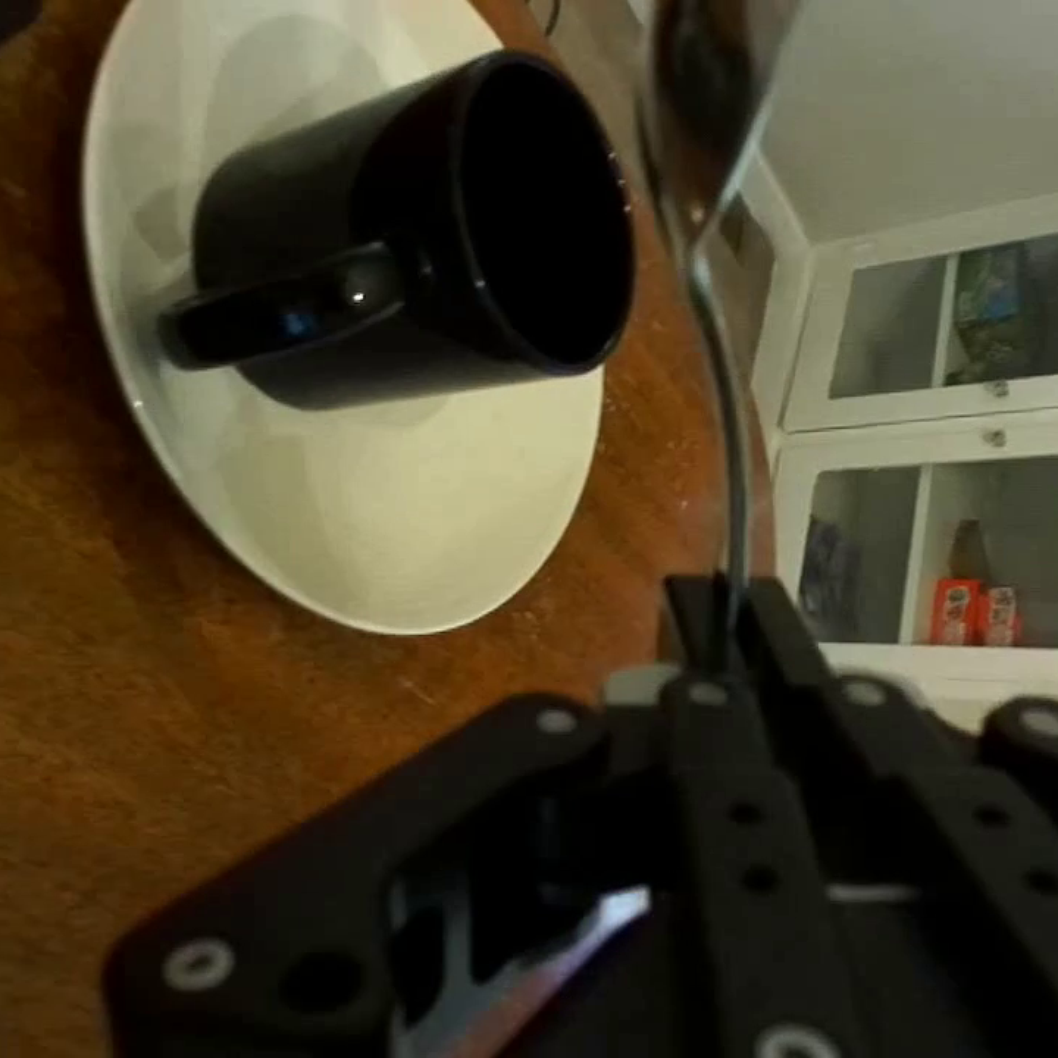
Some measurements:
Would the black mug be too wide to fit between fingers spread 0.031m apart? Yes.
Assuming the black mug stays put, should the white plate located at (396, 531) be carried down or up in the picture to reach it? up
